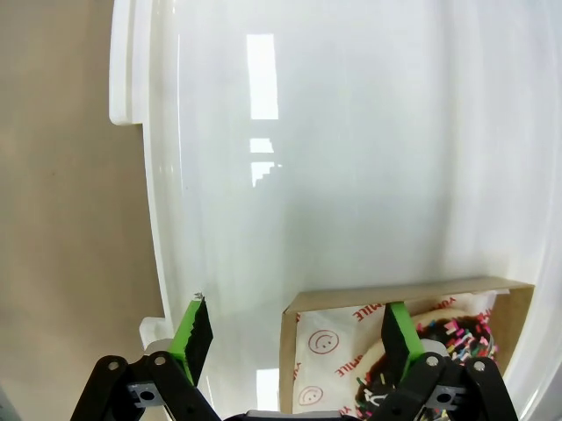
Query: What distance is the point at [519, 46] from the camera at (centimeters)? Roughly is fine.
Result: about 13 centimeters
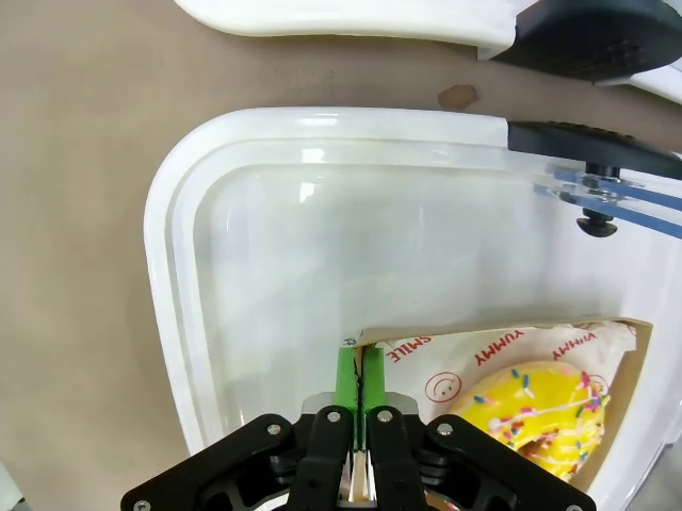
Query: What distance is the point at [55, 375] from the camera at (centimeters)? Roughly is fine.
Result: about 18 centimeters
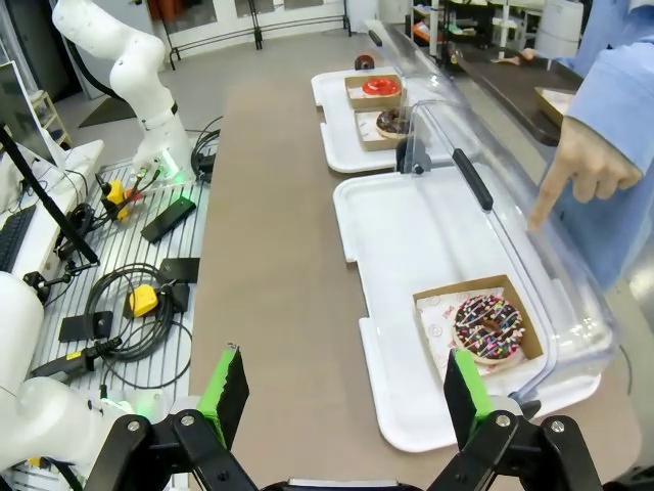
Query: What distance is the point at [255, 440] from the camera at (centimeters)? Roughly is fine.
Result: about 41 centimeters
